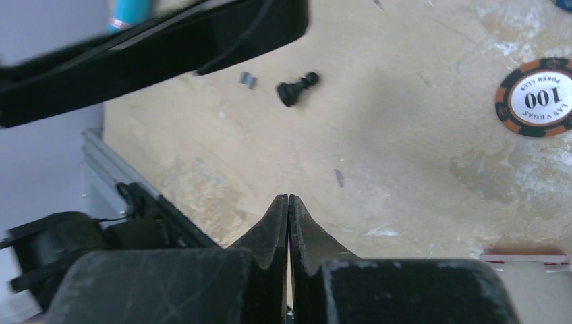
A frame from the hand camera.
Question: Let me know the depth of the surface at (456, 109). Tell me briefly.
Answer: 17.4 cm or so.

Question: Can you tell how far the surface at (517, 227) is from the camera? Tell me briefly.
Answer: Around 16.3 cm.

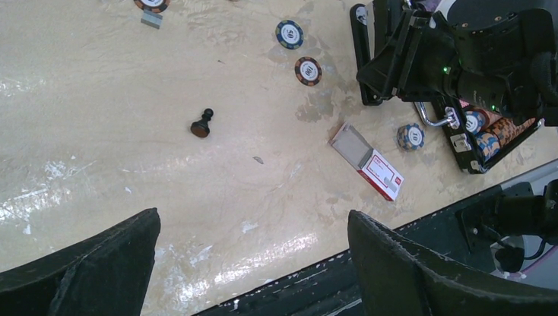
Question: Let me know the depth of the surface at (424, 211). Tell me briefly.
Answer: 49.4 cm or so.

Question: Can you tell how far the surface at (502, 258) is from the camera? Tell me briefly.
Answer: Around 53.5 cm.

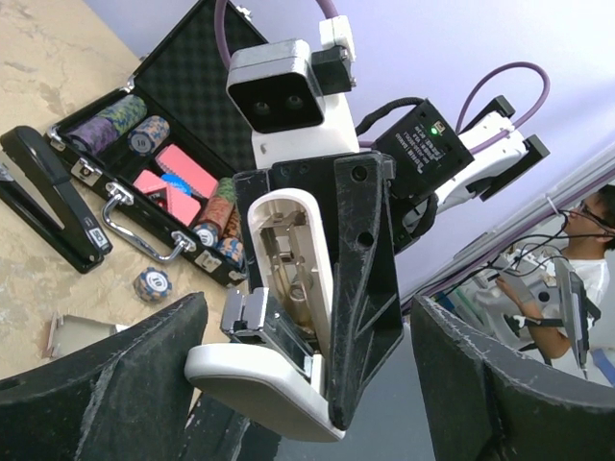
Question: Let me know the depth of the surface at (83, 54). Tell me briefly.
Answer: 68.6 cm or so.

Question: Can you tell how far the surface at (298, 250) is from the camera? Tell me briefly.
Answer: Around 17.6 cm.

